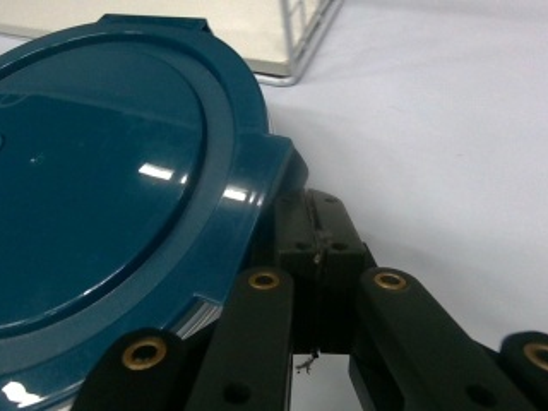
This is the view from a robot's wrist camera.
### How far from the camera would you say the spot at pixel (279, 69) is? Answer in a sentence.
The distance from the camera to the spot at pixel (279, 69) is 21 centimeters.

### If I'm looking through this camera, how far away is the spot at pixel (72, 355)? Answer in a sentence.
The camera depth at the spot at pixel (72, 355) is 8 centimeters.

### What's the range from the camera to the spot at pixel (463, 297)? Answer in a sentence.
The spot at pixel (463, 297) lies at roughly 14 centimeters from the camera.

### Depth estimate for the spot at pixel (329, 302), please. Answer in a sentence.
The camera sees the spot at pixel (329, 302) at a depth of 8 centimeters.

